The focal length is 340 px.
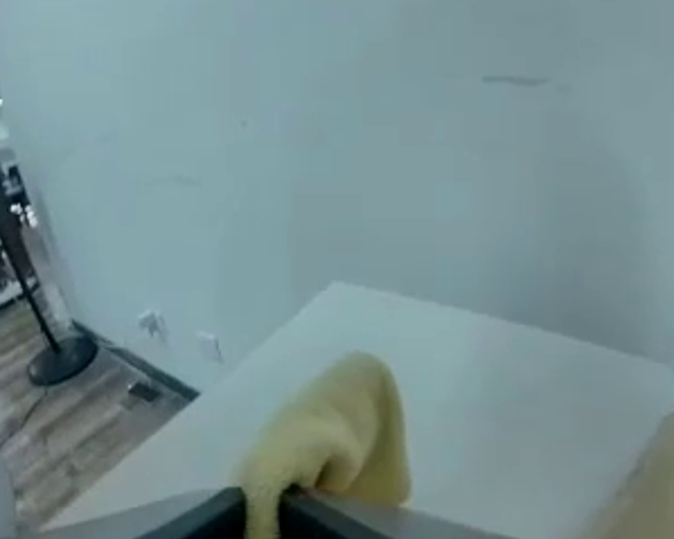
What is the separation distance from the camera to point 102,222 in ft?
3.66

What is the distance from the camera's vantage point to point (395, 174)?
57.8 cm

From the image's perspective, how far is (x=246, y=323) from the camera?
0.90 m

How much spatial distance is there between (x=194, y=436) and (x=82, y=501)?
12.3cm

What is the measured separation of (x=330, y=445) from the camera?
108mm

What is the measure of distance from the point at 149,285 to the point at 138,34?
2.611 ft

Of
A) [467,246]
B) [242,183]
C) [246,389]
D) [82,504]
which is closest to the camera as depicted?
[82,504]

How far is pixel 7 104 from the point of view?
124.3cm

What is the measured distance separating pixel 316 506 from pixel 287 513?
1.0 centimetres

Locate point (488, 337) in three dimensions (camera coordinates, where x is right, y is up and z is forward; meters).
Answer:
(0.200, -0.084, 0.441)

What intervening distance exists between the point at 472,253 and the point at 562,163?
0.619ft

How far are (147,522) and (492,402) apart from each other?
1.151ft

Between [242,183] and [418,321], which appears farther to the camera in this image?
[242,183]

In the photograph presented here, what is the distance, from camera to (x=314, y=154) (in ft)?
2.08

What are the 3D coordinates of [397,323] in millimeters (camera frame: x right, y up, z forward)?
(84, -73, 469)

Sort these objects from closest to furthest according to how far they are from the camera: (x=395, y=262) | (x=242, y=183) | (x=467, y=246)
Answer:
(x=467, y=246)
(x=395, y=262)
(x=242, y=183)

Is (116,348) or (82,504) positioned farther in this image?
(116,348)

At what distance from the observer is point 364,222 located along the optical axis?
2.078ft

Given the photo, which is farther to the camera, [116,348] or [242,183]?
[116,348]

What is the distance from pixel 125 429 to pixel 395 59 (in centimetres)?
158.8

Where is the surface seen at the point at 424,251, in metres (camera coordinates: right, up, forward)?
(0.150, 0.032, 0.596)

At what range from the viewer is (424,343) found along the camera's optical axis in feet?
1.40

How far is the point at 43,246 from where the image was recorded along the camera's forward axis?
5.282 ft
